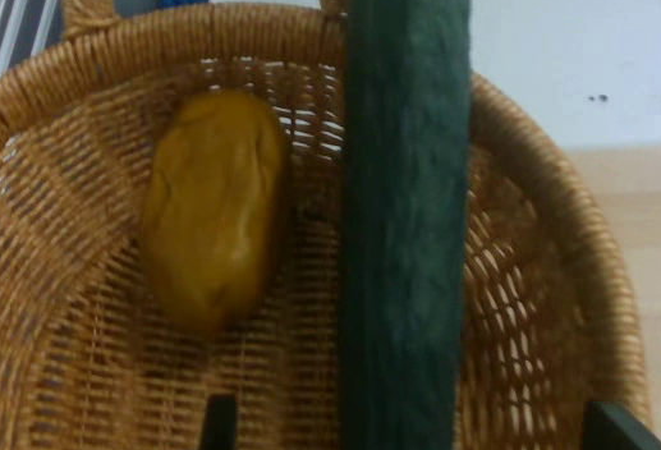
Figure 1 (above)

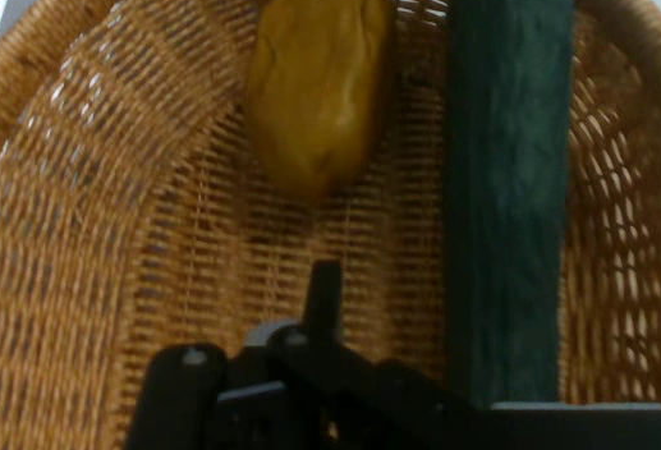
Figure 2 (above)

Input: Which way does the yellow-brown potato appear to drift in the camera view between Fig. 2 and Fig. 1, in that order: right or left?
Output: Left.
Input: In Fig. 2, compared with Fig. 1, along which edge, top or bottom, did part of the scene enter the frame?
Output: Bottom.
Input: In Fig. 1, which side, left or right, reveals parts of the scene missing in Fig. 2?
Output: Right.
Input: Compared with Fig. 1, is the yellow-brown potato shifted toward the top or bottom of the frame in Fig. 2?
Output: Top.
